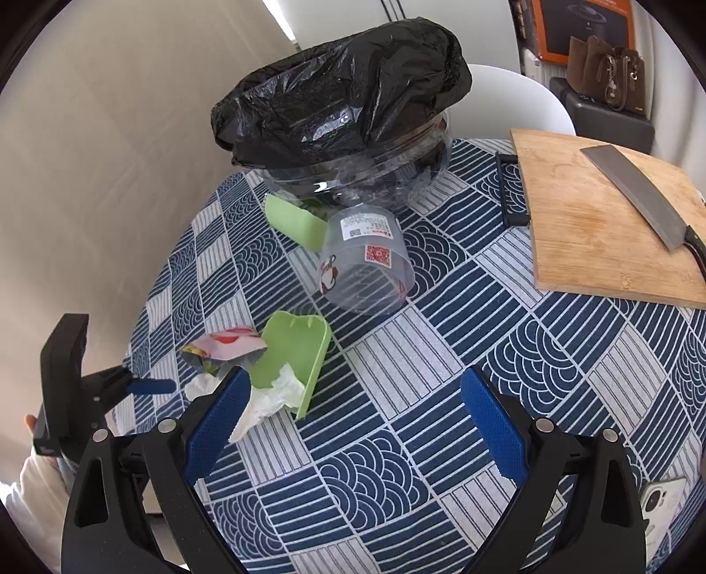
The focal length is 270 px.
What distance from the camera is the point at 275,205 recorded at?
277 mm

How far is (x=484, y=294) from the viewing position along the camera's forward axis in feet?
0.703

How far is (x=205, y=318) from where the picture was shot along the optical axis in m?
0.333

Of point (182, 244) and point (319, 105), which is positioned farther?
point (182, 244)

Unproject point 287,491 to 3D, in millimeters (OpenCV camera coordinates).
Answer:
(-57, 175, 189)

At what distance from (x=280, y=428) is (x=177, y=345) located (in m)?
0.225

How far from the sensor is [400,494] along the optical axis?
16.2cm

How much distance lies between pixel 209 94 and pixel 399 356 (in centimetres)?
95.3

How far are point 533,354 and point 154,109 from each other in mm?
944

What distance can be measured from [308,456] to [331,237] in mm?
185

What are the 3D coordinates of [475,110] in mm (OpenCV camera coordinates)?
(220, -326, 366)

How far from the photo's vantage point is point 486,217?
9.83 inches

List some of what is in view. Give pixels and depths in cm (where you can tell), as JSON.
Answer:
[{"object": "cleaver", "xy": [635, 194]}, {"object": "board", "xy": [605, 220]}, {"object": "phone", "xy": [662, 498]}, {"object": "bin", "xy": [343, 119], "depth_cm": 16.8}]

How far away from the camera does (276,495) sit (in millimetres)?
189

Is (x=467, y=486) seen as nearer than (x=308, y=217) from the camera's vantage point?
Yes

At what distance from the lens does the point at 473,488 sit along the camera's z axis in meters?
0.145

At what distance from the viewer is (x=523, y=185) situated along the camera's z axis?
0.786ft

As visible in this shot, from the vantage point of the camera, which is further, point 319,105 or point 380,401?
point 380,401
